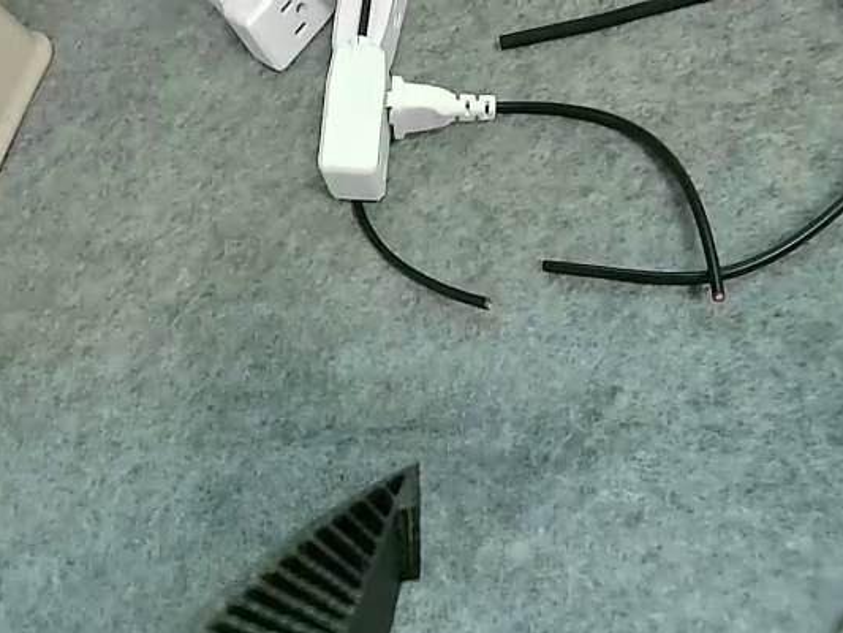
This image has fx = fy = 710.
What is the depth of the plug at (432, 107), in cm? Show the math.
Actual span ~ 3.9 cm
Edges: (389, 107), (495, 107)
Span in pixels = 495 - 389 = 106 px
Depth = focal length * actual span / span in pixels = 710 * 3.9 / 106 = 26.1 cm
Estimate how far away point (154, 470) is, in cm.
26.2
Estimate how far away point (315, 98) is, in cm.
30.2
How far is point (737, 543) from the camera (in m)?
0.192
